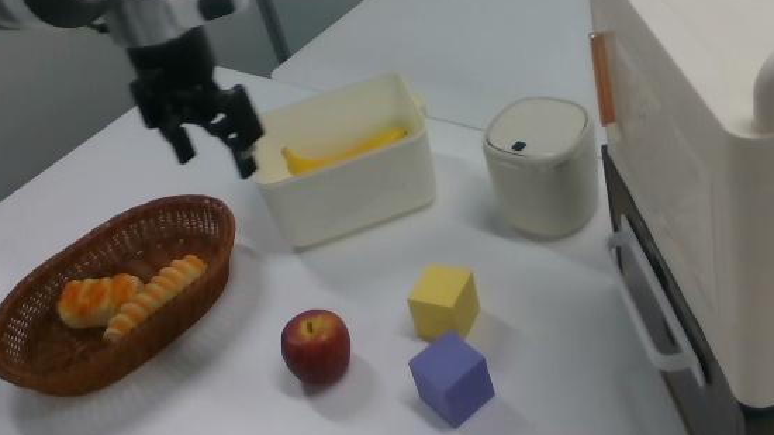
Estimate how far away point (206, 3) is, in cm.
78.2
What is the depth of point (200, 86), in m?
0.821
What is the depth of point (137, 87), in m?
0.876
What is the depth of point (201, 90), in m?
0.823
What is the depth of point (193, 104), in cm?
84.0
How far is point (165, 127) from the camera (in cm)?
89.1
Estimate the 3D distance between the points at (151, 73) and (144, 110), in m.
0.105
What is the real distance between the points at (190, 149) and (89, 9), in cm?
27.4
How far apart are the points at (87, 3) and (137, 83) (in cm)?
20.9
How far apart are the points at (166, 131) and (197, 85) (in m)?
0.103
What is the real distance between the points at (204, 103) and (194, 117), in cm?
2.2
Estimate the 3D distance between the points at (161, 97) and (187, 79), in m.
0.070
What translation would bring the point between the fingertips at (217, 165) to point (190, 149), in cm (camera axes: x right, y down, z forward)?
-3.4, -1.5, 2.3
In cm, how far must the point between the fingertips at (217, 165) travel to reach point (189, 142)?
4.7
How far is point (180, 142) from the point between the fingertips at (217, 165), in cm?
4.9
